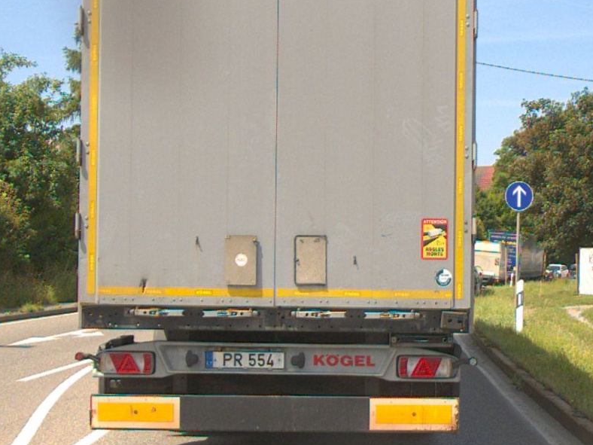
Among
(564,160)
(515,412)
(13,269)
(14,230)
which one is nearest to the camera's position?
(515,412)

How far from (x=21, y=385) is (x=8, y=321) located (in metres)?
11.3

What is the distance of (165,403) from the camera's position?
26.0 feet

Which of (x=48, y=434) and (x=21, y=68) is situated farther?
(x=21, y=68)

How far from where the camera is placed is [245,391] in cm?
854

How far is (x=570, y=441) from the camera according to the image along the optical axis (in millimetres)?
9832

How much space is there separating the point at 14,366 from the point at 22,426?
5517 millimetres

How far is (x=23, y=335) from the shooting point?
2142cm

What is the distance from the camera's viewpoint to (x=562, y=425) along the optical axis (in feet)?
35.6

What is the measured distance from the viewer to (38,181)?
31978mm

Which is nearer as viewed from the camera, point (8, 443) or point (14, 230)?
point (8, 443)

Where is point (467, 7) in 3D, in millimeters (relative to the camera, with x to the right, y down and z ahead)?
(1086, -1303, 7701)

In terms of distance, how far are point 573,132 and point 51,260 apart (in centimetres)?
2557

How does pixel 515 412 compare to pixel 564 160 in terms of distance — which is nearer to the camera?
pixel 515 412

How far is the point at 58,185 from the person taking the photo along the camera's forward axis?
32.0 metres

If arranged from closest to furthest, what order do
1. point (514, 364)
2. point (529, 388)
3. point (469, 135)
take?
point (469, 135), point (529, 388), point (514, 364)

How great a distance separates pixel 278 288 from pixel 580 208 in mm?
43999

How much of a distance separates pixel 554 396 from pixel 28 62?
25110 millimetres

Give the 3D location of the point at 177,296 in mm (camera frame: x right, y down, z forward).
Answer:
(-755, 446, 7764)

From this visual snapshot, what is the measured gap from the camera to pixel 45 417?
11.1 m

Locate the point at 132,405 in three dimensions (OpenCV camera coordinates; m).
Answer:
(-1.05, 1.12, 7.84)

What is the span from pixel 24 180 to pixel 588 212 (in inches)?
1044

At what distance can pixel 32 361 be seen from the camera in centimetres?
1668
